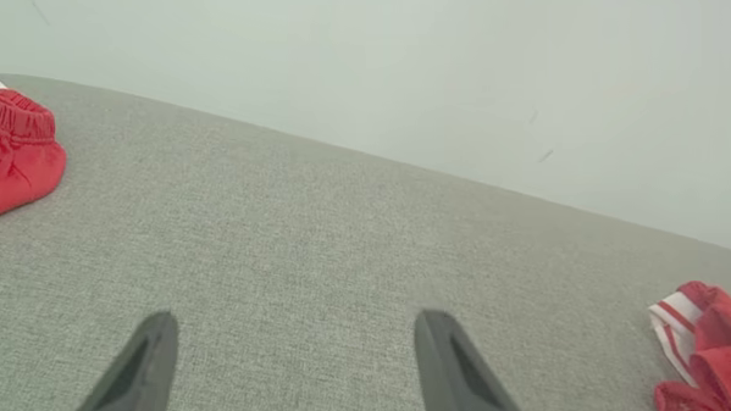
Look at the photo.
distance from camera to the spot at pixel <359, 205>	39.2 cm
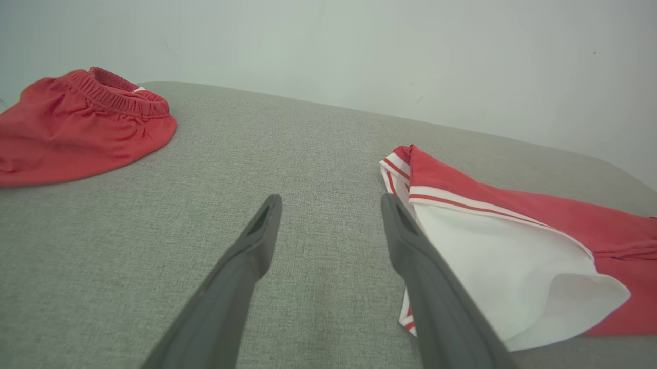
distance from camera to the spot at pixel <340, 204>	22.5 cm
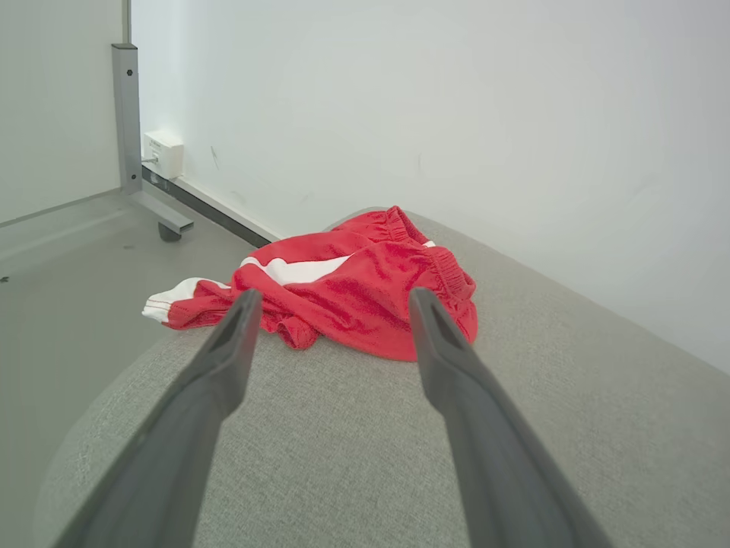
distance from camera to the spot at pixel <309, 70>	66.5 cm
